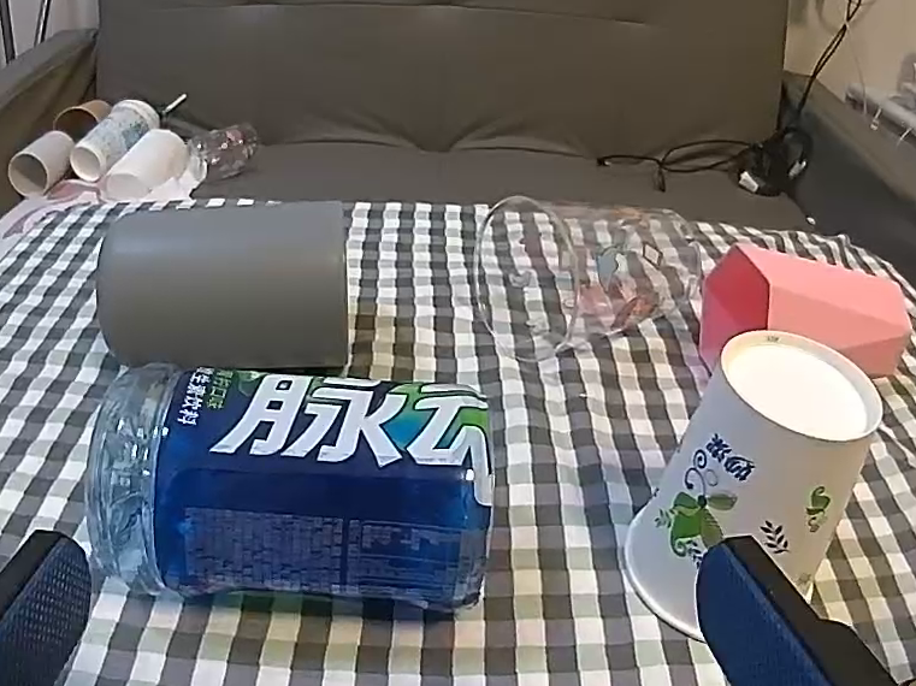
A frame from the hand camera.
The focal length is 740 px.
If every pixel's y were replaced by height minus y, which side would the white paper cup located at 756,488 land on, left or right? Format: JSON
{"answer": "right"}
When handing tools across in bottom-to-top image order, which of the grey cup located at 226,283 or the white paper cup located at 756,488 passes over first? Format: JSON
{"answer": "the white paper cup"}
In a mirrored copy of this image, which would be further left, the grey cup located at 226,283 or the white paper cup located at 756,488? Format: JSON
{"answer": "the white paper cup"}
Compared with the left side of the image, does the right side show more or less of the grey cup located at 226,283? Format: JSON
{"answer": "less"}
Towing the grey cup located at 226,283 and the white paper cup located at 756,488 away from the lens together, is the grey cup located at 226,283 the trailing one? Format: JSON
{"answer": "no"}
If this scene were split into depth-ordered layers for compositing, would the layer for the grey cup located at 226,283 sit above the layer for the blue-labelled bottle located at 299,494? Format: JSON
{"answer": "no"}
